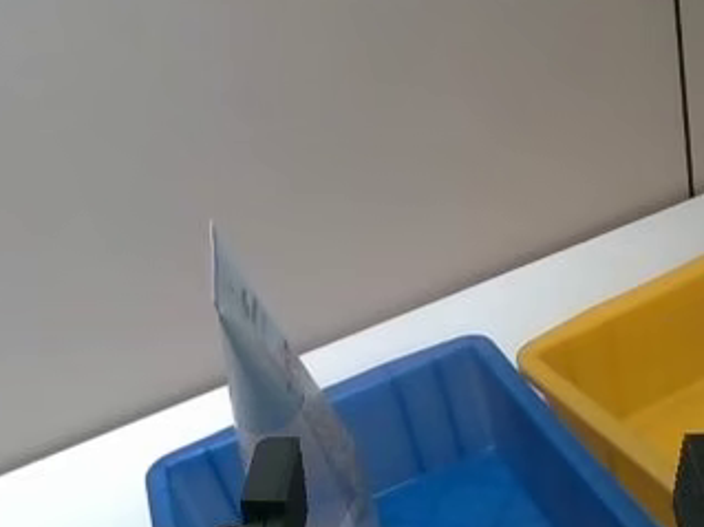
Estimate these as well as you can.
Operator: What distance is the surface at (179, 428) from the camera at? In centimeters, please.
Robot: Approximately 52.7 cm
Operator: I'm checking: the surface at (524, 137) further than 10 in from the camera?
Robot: Yes
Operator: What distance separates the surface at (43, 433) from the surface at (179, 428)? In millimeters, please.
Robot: Approximately 81 mm
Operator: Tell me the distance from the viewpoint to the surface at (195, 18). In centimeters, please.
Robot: Approximately 48.1 cm
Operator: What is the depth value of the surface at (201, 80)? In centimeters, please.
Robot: Approximately 49.5 cm
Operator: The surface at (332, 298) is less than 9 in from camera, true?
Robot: No
